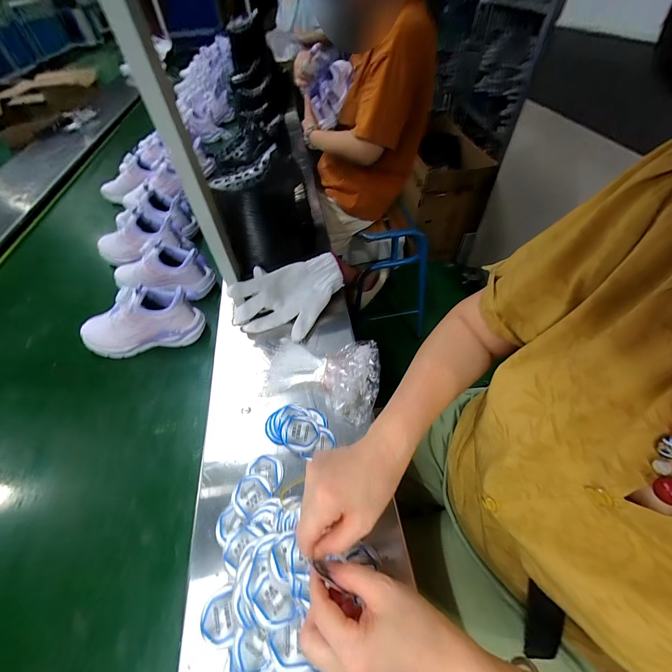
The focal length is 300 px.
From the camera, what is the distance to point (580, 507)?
23.6 centimetres

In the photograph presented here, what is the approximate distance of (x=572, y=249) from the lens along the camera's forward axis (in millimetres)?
225

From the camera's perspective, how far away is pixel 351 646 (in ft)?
0.68

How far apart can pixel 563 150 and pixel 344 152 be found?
86.6cm

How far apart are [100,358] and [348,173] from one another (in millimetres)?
786

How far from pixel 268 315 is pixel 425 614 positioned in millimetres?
431

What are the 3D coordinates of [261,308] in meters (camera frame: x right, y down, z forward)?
(-0.131, -0.048, 0.523)

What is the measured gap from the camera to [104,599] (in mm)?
325

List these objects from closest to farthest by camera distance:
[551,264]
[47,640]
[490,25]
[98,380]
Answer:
[551,264]
[47,640]
[98,380]
[490,25]

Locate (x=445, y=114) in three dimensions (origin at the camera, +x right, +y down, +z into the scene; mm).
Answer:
(632, -1282, 1728)

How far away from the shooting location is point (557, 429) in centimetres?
23.6

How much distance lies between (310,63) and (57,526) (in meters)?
1.17

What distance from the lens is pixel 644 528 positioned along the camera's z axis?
0.19 metres

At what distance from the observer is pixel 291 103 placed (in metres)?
1.93

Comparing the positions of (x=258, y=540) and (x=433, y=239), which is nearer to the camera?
(x=258, y=540)

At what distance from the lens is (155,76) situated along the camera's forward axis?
0.919 feet

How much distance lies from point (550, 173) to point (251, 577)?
1520 mm

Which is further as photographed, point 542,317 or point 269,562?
point 269,562

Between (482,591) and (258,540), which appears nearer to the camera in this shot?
(258,540)

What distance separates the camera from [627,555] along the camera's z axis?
0.659 feet

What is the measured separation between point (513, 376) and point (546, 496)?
0.10 metres

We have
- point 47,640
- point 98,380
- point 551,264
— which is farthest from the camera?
point 98,380

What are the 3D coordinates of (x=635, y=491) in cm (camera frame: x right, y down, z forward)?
(20.2, 10.5, 20.2)
